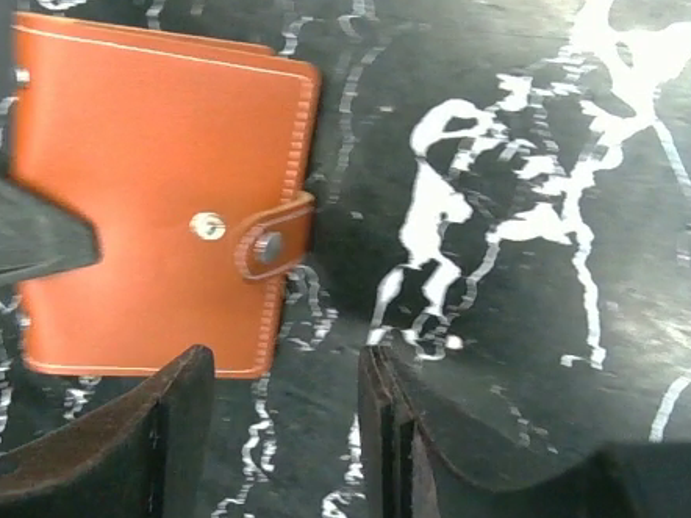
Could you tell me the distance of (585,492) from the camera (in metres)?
0.042

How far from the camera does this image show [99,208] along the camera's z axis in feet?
0.574

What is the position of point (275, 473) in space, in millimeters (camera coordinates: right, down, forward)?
(-27, 82, 232)

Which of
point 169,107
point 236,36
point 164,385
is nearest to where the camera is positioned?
point 164,385

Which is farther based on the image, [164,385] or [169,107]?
[169,107]

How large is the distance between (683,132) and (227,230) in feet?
0.422

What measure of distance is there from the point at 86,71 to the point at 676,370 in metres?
0.185

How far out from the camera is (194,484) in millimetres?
129

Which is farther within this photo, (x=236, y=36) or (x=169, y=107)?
(x=236, y=36)

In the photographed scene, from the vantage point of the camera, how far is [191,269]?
0.616 ft

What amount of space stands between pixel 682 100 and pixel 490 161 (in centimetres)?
5.0

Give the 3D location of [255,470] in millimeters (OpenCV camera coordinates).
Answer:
(-35, 82, 234)

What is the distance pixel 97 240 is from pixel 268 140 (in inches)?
2.28

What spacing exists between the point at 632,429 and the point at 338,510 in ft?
0.353

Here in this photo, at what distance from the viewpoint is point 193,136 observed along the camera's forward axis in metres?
0.173

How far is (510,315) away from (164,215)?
0.109 metres

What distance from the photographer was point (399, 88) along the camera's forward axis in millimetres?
183

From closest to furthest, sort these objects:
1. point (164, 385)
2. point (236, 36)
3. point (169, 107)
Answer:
point (164, 385) → point (169, 107) → point (236, 36)

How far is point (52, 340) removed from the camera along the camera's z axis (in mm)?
185

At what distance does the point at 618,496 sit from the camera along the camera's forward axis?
3.9 centimetres

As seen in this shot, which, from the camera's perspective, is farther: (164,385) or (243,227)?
(243,227)

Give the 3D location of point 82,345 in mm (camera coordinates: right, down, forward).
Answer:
(-82, 27, 187)

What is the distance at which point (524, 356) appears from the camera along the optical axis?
19.3cm
